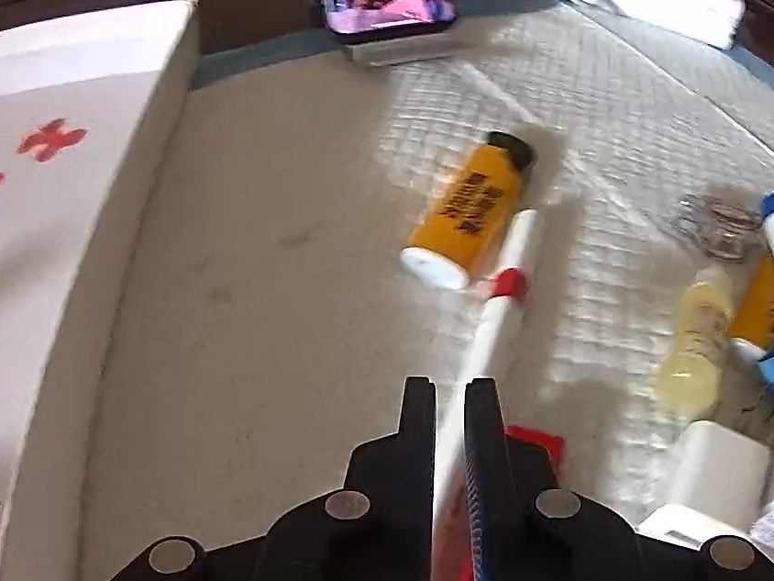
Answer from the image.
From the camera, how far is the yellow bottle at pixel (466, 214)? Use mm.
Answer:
About 199 mm
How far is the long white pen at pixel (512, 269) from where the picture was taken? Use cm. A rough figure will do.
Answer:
About 19 cm
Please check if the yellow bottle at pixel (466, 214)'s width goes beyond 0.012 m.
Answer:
Yes
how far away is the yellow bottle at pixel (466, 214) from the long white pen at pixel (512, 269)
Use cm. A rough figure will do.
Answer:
About 3 cm
